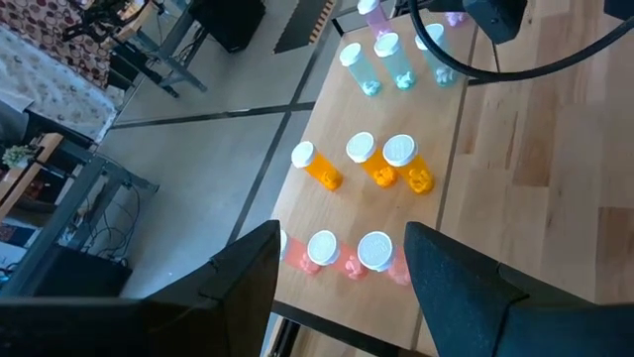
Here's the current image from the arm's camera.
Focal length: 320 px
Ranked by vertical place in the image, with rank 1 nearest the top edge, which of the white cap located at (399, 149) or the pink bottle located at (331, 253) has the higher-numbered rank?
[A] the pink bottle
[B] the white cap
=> A
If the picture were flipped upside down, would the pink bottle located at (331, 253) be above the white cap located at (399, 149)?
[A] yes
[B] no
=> A
